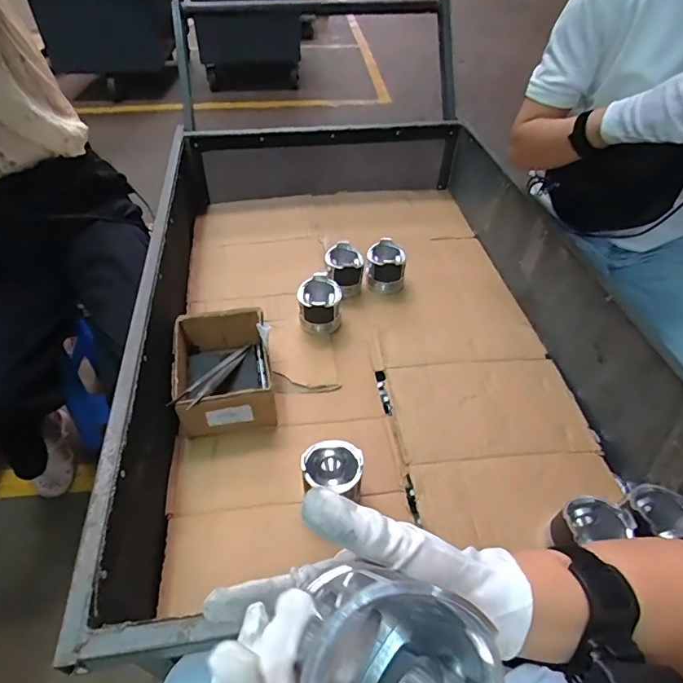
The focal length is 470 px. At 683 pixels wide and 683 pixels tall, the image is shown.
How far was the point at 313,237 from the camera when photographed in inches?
47.40

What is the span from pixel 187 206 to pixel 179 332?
499 millimetres

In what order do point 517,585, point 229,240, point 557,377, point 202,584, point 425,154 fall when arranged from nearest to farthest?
point 517,585
point 202,584
point 557,377
point 229,240
point 425,154

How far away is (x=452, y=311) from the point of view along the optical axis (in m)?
1.03

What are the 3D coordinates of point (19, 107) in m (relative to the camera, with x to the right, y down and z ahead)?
(-0.551, -0.401, 0.797)

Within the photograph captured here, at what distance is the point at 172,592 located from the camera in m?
0.60

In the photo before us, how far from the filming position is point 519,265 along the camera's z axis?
1067 millimetres

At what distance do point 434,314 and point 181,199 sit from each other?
66.5 centimetres

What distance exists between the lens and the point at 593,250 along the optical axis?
1.05 meters

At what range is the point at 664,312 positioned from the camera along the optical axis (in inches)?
40.62

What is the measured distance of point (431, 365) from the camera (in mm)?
892

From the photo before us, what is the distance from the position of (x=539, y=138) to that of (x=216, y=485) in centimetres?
87.1

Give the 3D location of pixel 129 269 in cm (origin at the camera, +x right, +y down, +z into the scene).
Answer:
(-41.3, -14.0, 90.4)

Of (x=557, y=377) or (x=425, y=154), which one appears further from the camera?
(x=425, y=154)

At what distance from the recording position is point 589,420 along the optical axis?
840 mm

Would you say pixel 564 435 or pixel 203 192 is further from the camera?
pixel 203 192

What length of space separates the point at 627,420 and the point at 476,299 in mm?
433

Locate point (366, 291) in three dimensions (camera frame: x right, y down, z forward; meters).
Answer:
(0.054, -0.112, 1.048)

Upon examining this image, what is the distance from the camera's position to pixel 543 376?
0.90 meters

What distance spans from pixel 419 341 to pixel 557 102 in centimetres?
54.3

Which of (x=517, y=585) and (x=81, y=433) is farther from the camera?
(x=81, y=433)

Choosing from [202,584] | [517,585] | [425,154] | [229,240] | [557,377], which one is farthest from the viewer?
[425,154]

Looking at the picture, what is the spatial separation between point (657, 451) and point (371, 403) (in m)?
0.43
